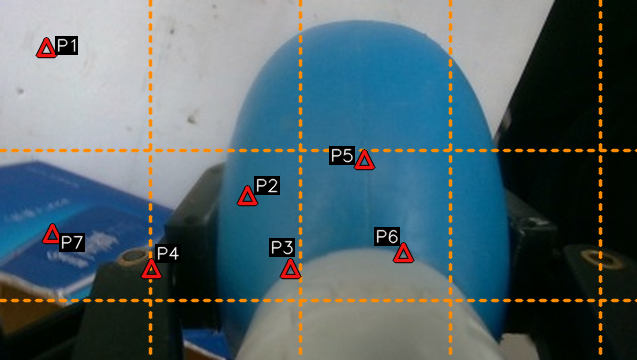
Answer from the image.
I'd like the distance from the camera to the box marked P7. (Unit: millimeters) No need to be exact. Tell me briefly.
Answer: The depth is 224 mm.
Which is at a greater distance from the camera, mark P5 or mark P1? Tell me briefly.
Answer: Mark P1, it's more distant.
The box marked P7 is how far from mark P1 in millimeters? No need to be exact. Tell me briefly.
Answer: ~182 mm
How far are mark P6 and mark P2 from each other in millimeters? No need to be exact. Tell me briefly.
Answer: Approximately 33 mm.
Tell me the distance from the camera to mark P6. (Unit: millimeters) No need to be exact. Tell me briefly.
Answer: Around 68 mm.
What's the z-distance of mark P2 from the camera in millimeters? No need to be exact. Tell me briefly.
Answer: Roughly 77 mm.
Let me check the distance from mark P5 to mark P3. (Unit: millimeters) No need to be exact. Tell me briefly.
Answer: 25 mm or so.
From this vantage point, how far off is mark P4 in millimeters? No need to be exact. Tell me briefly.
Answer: It's about 69 mm away.
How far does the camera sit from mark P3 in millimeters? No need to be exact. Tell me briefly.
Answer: I'd estimate 69 mm.
